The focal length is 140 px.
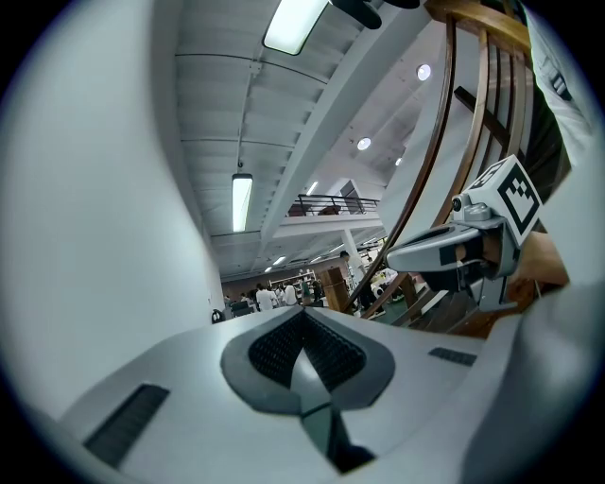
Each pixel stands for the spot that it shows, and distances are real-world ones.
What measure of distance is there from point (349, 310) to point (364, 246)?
4.165m

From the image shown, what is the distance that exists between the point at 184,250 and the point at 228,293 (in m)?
5.120

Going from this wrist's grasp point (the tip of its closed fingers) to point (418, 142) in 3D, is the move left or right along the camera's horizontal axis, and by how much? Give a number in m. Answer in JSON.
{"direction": "right", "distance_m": 1.740}

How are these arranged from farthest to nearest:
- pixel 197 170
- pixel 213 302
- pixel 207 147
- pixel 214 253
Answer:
1. pixel 214 253
2. pixel 213 302
3. pixel 197 170
4. pixel 207 147

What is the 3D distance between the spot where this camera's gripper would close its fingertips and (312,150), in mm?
1478

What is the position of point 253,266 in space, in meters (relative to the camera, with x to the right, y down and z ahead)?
(-1.844, 1.018, 5.197)

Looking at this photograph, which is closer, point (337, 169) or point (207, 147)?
point (207, 147)

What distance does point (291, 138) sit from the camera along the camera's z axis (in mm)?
1290

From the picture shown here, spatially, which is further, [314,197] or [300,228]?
[314,197]

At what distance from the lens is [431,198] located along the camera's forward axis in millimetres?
1527

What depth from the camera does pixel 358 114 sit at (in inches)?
120.47

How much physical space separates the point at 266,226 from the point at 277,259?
2507mm

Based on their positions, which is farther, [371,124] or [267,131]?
[371,124]

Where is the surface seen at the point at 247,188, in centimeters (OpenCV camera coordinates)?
(-54.2, -50.0, 130.4)

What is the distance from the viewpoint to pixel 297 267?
19.071ft

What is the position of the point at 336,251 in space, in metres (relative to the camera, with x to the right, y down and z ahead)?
(1.312, 0.490, 5.445)

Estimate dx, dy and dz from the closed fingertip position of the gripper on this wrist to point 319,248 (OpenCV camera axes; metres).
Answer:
(0.657, 0.279, 5.224)

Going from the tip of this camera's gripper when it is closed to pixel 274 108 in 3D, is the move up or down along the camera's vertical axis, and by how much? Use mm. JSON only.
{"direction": "up", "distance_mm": 1159}

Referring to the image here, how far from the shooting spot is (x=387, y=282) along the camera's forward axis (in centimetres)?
388.6

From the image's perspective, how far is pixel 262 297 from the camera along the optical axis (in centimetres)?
482.1

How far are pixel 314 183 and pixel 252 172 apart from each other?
343.0cm

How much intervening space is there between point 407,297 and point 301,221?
9.462 ft

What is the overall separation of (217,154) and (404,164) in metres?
2.589

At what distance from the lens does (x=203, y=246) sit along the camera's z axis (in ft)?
6.367

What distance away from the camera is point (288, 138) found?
128.3cm

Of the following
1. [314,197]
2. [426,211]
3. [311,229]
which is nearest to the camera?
[426,211]

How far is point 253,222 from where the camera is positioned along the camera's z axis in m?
2.831
